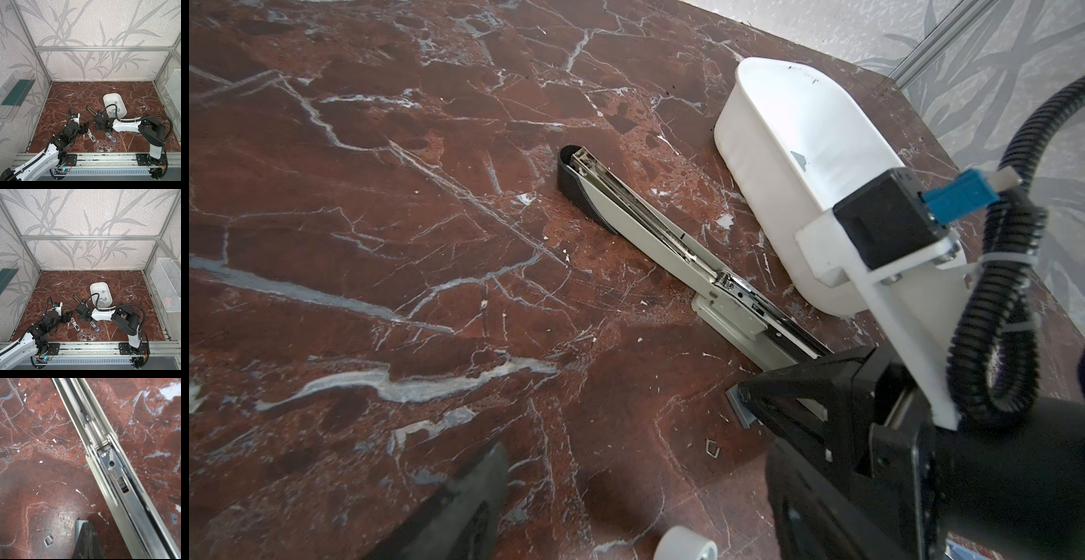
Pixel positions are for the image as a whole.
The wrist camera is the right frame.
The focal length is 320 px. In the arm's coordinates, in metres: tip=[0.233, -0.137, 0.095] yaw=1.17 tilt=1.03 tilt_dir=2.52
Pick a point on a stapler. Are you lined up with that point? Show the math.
Stapler: at (673, 237)
Spot straight below the gripper: (575, 466)
Error right in the picture: about 0.053 m
Error up in the picture: about 0.132 m
Picture right, in the arm's axes = (cos(yaw), sin(yaw)) = (cos(1.17), sin(1.17)) = (0.390, 0.921)
Picture up, in the arm's axes = (-sin(yaw), cos(yaw)) = (-0.921, 0.390)
Move = error right * picture right + error up * picture up = 0.053 * (0.390, 0.921) + 0.132 * (-0.921, 0.390) = (-0.101, 0.100) m
Target = tip + move = (0.233, -0.137) + (-0.101, 0.100) = (0.132, -0.037) m
Distance to move = sqrt((-0.101)^2 + 0.100^2) = 0.142 m
Lined up (within 0.02 m)? 0.142 >= 0.02, so no
